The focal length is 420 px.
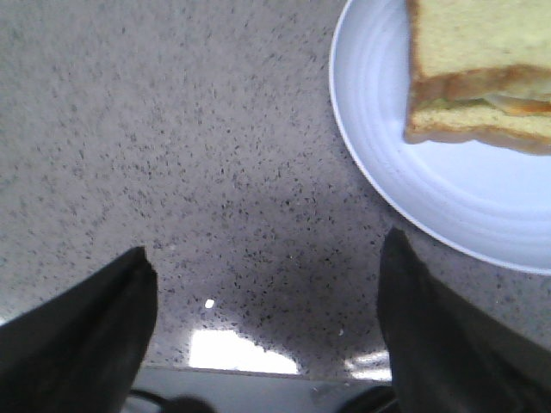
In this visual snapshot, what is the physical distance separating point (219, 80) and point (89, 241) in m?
0.139

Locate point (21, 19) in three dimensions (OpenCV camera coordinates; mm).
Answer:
(-202, -134, 338)

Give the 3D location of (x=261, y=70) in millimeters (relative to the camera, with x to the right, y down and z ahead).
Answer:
(-10, -82, 296)

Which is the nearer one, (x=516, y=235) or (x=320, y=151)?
(x=516, y=235)

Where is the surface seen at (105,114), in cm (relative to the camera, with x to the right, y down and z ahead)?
(-12.2, -5.2, 30.3)

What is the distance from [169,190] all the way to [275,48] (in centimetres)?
12.4

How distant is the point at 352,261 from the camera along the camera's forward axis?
9.96 inches

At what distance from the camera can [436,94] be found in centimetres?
21.6

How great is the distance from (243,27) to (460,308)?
0.893 feet

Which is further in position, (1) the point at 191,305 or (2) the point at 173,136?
(2) the point at 173,136

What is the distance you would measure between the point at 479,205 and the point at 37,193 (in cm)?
28.7

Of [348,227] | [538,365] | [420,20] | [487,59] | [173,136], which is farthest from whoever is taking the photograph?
[173,136]

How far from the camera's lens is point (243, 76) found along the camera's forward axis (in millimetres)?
297

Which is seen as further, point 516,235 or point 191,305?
point 191,305

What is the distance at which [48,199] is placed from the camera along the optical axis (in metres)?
0.291

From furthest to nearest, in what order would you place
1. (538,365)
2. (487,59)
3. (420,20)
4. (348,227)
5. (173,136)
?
(173,136), (348,227), (420,20), (487,59), (538,365)

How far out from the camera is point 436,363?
8.4 centimetres

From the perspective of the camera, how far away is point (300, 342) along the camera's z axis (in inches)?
9.65

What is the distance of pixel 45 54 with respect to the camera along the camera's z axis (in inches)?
12.76

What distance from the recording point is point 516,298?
0.238 m

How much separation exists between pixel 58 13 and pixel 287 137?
8.41 inches

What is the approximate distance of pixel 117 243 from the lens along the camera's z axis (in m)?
0.275

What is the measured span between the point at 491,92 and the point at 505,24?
1.39 inches
